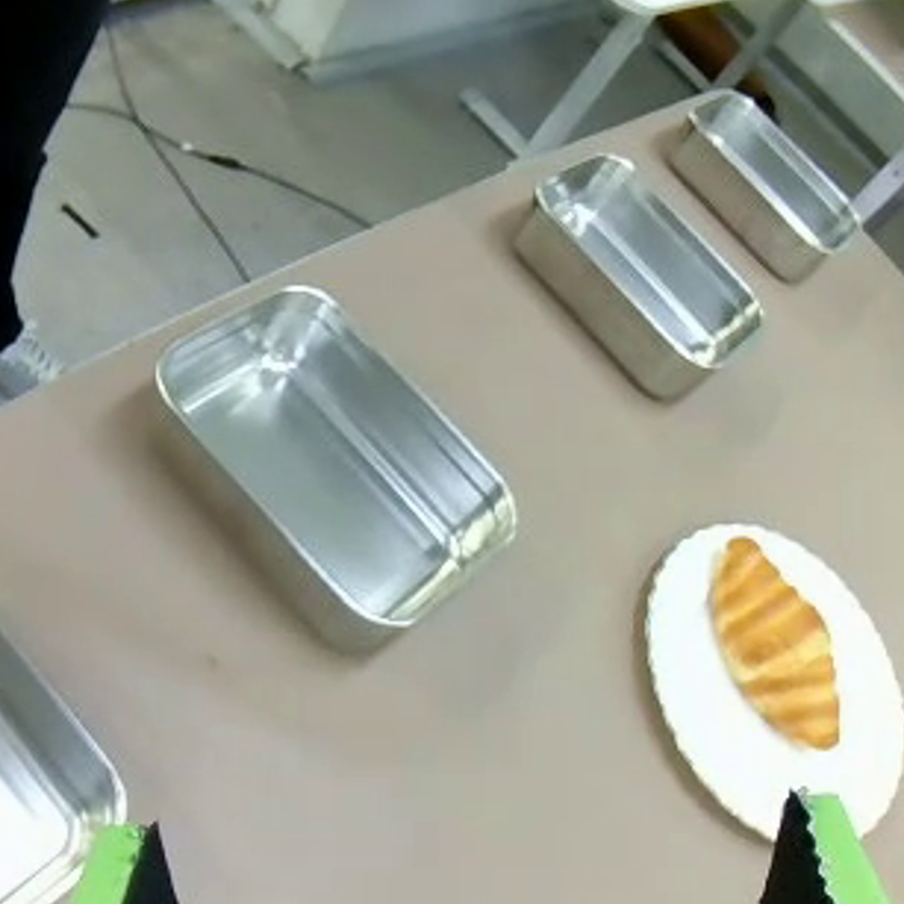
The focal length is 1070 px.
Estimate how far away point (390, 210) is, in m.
1.996
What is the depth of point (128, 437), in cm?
55.1
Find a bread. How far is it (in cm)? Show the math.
Pixel: (775, 643)
Endpoints: (734, 540), (817, 748)
Size in pixels = √((817 − 734)² + (748 − 540)²) = 224 px
True size ≈ 14.8 cm
Depth = focal length × true size / size in pixels = 1070 × 14.8 / 224 = 70.7 cm
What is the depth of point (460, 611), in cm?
59.9
